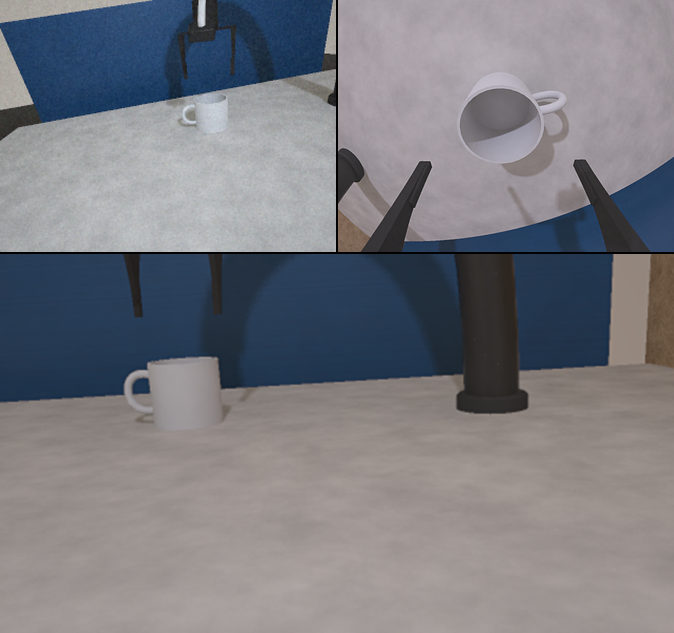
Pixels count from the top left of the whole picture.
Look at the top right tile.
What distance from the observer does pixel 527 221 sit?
0.374 meters

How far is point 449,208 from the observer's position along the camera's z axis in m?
0.346

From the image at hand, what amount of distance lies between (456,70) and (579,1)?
7.79 inches

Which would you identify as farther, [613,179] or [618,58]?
[613,179]

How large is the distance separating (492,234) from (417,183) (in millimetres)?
636

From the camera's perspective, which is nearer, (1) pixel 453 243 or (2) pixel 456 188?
(2) pixel 456 188

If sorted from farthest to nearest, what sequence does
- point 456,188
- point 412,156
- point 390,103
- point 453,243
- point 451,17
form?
1. point 453,243
2. point 456,188
3. point 412,156
4. point 390,103
5. point 451,17

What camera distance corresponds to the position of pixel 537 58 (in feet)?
0.705

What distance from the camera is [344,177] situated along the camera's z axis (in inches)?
9.36

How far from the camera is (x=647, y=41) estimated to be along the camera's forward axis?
19.5 cm

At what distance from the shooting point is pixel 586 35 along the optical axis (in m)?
0.200

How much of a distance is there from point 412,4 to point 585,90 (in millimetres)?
280

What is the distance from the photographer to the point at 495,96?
233mm

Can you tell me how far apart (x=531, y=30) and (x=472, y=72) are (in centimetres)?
9.7

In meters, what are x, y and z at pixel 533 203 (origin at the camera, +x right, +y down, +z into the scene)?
(0.060, 0.166, 0.341)

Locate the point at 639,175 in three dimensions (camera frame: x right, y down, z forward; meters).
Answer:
(0.334, 0.123, 0.329)

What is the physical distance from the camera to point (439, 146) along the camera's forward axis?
0.271 meters
